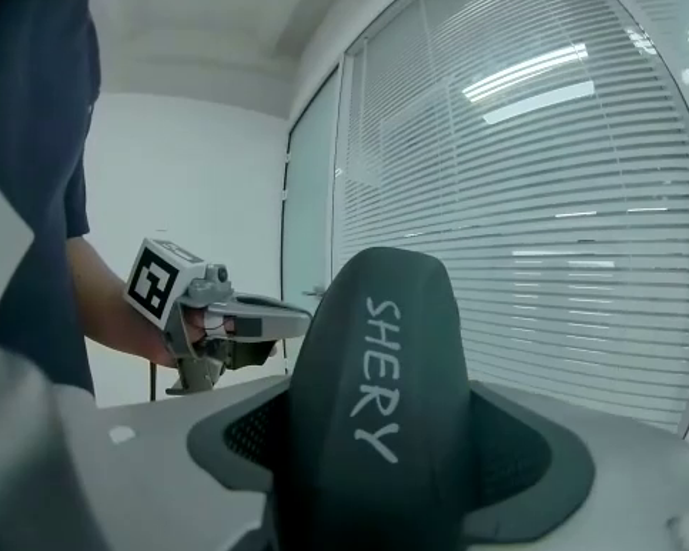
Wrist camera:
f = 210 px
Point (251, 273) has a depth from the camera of 72.5 in.
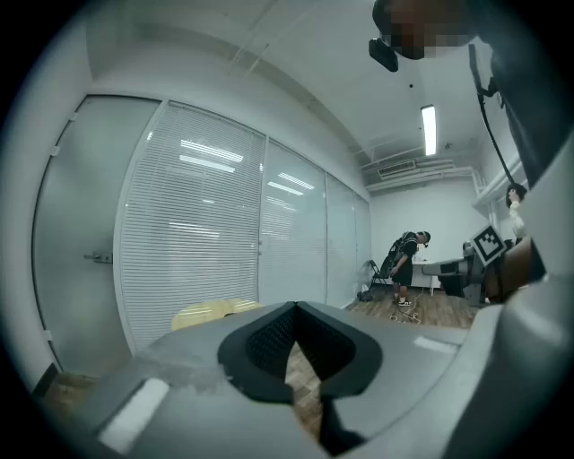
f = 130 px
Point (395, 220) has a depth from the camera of 125.3 in.
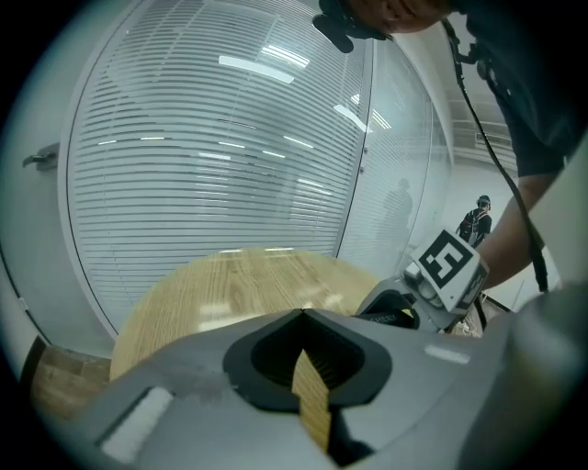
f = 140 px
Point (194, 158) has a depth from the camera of 12.2 in.
